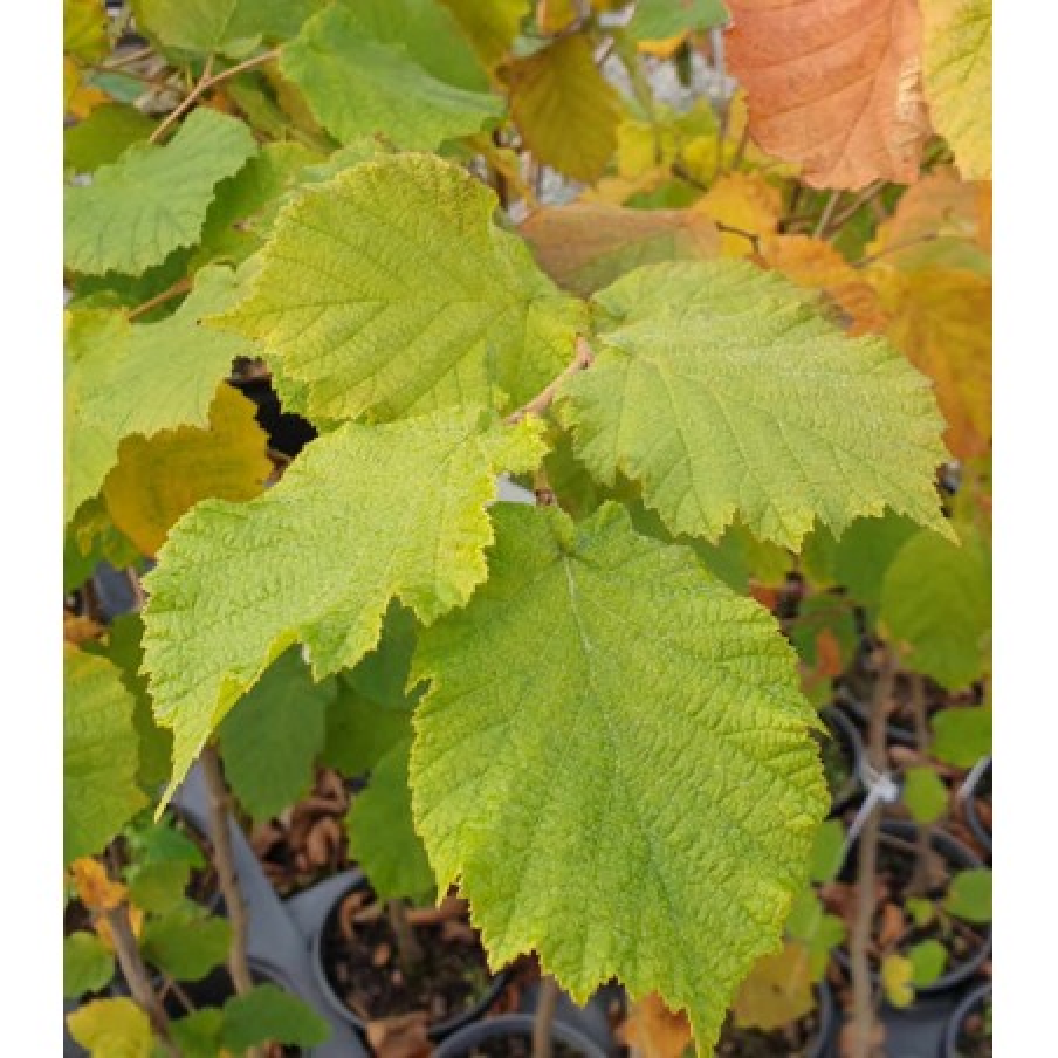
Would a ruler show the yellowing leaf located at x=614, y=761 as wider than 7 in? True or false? false
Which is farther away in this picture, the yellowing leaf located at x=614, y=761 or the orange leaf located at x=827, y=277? the orange leaf
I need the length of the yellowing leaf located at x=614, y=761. about 5.2 in
